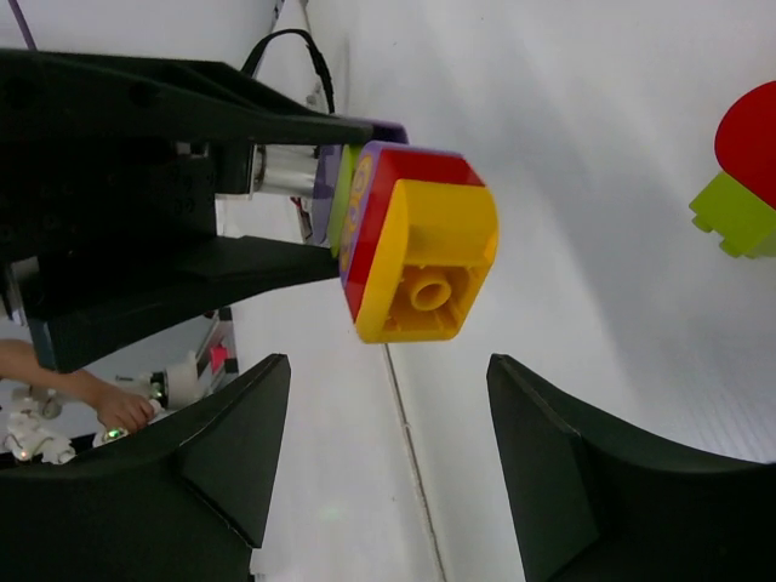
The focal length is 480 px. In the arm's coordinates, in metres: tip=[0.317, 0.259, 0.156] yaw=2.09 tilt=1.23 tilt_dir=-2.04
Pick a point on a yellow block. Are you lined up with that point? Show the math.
Yellow block: at (434, 255)
Spot straight below the gripper: (666, 346)
Offset right in the picture: about 0.017 m (as if seen from straight overhead; perspective puts the point's pixel left of the landing spot)
Offset up in the picture: about 0.034 m
Picture right, in the arm's axes = (cos(yaw), sin(yaw)) = (cos(2.09), sin(2.09)) = (-0.496, 0.868)
Picture up, in the arm's axes = (-sin(yaw), cos(yaw)) = (-0.868, -0.496)
Move = offset right * picture right + offset up * picture up = 0.017 * (-0.496, 0.868) + 0.034 * (-0.868, -0.496) = (-0.038, -0.002) m
Goal = tip + move = (0.317, 0.259) + (-0.038, -0.002) = (0.279, 0.257) m
Length of the move = sqrt((-0.038)^2 + (-0.002)^2) = 0.038 m
Lined up (within 0.02 m)? 0.038 >= 0.02, so no
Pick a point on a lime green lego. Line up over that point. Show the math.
Lime green lego: at (352, 152)
Spot straight below the gripper: (666, 346)
Offset right in the picture: about -0.035 m
Offset up in the picture: about 0.080 m
Picture right, in the arm's axes = (cos(yaw), sin(yaw)) = (cos(2.09), sin(2.09)) = (-0.496, 0.868)
Picture up, in the arm's axes = (-sin(yaw), cos(yaw)) = (-0.868, -0.496)
Move = offset right * picture right + offset up * picture up = -0.035 * (-0.496, 0.868) + 0.080 * (-0.868, -0.496) = (-0.052, -0.070) m
Goal = tip + move = (0.317, 0.259) + (-0.052, -0.070) = (0.265, 0.189) m
Length of the move = sqrt((-0.052)^2 + (-0.070)^2) = 0.087 m
Lined up to begin with (within 0.02 m)? 0.087 >= 0.02, so no
